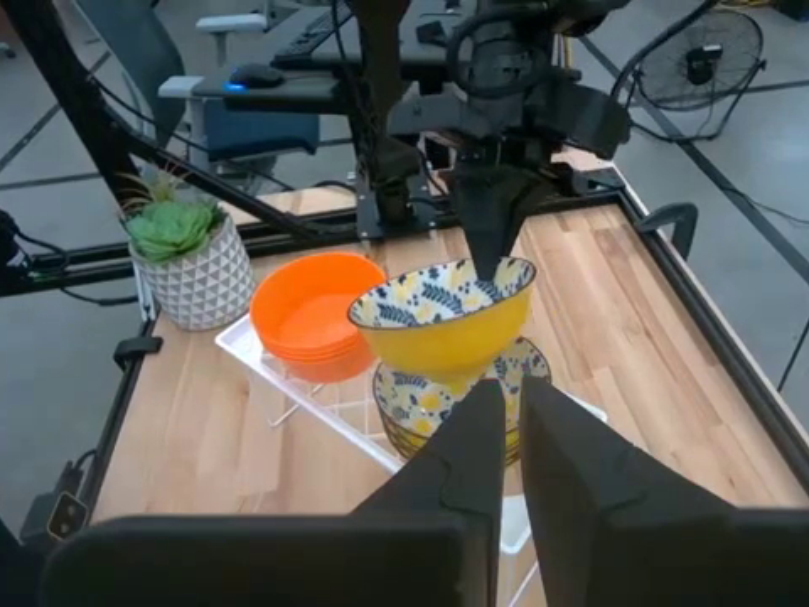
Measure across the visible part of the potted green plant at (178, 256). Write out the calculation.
Real size ~ 12.6 cm
Edge pixels: (144, 276), (233, 225)
Size in pixels = sqrt((233 - 144)**2 + (276 - 225)**2) = 103 px
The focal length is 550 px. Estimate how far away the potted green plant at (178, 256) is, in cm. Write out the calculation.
Depth = focal length * real size / size in pixels = 550 * 12.6 / 103 = 67.3 cm
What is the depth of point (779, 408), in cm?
58.9
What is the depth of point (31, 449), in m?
1.65
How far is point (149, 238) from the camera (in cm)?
66.1
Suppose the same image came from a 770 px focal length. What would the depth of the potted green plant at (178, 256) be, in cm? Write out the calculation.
Depth = focal length * real size / size in pixels = 770 * 12.6 / 103 = 94.2 cm
